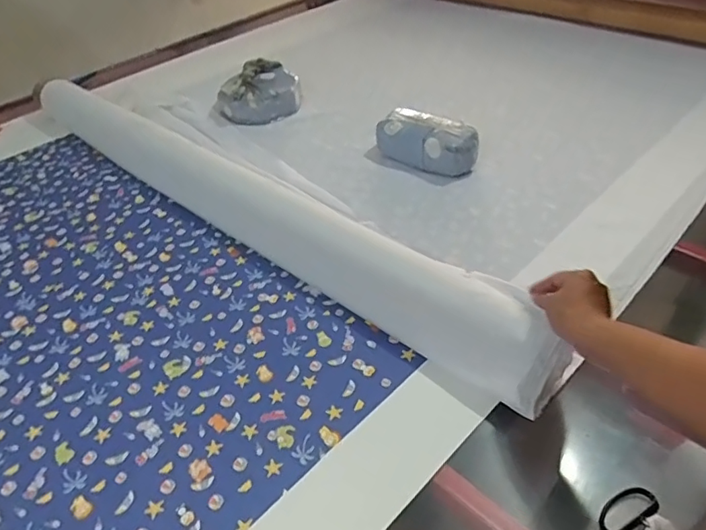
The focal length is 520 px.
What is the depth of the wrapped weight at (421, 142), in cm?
118.5
